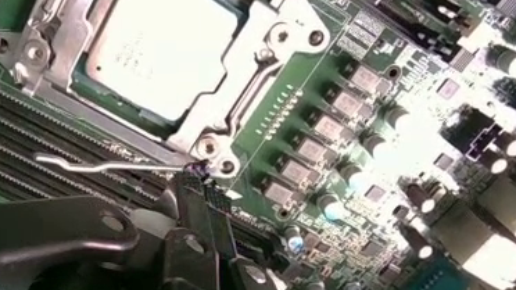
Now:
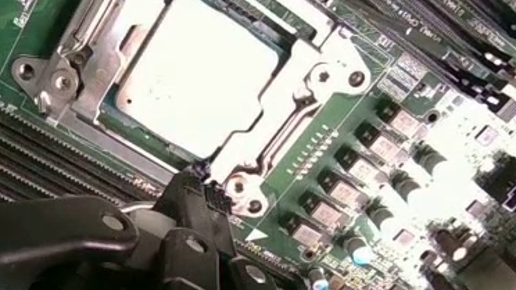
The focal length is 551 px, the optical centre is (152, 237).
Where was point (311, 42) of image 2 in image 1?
[269, 3]
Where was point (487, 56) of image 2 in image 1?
[440, 9]
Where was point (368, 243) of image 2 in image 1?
[340, 200]
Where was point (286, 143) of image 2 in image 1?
[252, 103]
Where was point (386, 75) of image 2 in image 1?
[344, 33]
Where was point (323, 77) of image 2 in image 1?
[282, 36]
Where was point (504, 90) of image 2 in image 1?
[459, 42]
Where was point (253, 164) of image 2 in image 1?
[222, 125]
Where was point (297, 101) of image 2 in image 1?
[259, 62]
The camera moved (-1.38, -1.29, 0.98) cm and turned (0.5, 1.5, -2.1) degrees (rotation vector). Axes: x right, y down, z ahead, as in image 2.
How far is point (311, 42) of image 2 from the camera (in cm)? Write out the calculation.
Match in image 1: (269, 3)
Lens distortion: small
Corrected for the turn = (269, 3) rotated by (-0.5, -1.5, 2.1) degrees = (262, 14)
Shift in x = 262 − 311 = -49 px
Pixels from centre = 262 − 152 = 110 px
Depth = (focal length × move right − pixels from centre × move ahead) ÷ shift = (551 × (-1.38) − 110 × 0.98) ÷ (-49) = (-760.38 − 107.8) ÷ (-49) = -868.18 ÷ (-49) = 17.7 cm
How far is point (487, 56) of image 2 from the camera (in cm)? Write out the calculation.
Match in image 1: (440, 9)
Lens distortion: small
Corrected for the turn = (440, 9) rotated by (-0.5, -1.5, 2.1) degrees = (429, 28)
Shift in x = 429 − 487 = -58 px
Pixels from centre = 429 − 152 = 277 px
Depth = (focal length × move right − pixels from centre × move ahead) ÷ shift = (551 × (-1.38) − 277 × 0.98) ÷ (-58) = (-760.38 − 271.46) ÷ (-58) = -1031.84 ÷ (-58) = 17.8 cm
